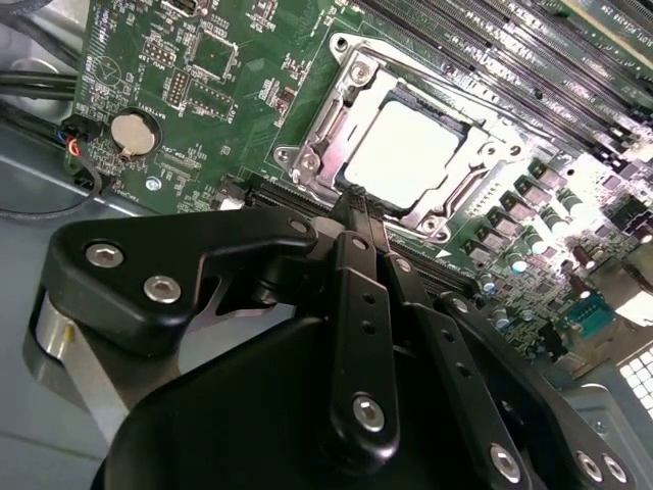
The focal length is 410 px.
The green motherboard seen at 205,92 sits 18.0 centimetres from the camera.
The green motherboard seen at 205,92 lies at a distance from the spot at pixel 482,56 of about 11.9 centimetres.
The camera sees the spot at pixel 482,56 at a depth of 16.4 centimetres.
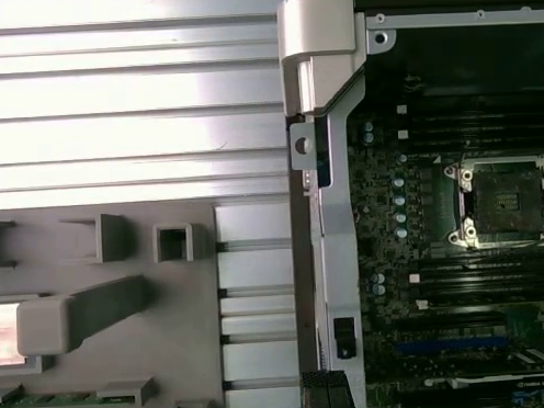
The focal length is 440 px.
The green memory stick seen at 49,398 sits 36.2 centimetres from the camera.
The spot at pixel 63,69 lies at a distance from the open socket seen at 498,203 of about 39.1 centimetres.
The camera sees the open socket seen at 498,203 at a depth of 34.6 centimetres.
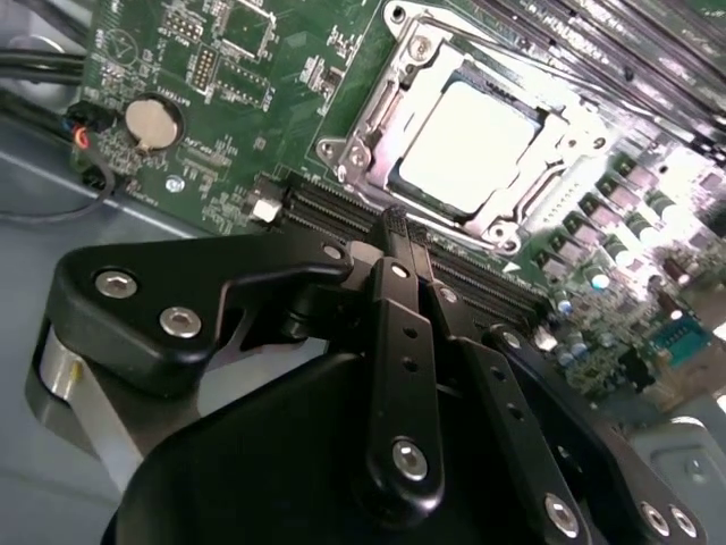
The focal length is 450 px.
The spot at pixel 682,303 sits 22.0 centimetres from the camera.
The spot at pixel 351,232 lies at a distance from the cpu seen at 467,144 of about 6.4 centimetres.
The camera sees the spot at pixel 452,261 at a depth of 21.2 centimetres.
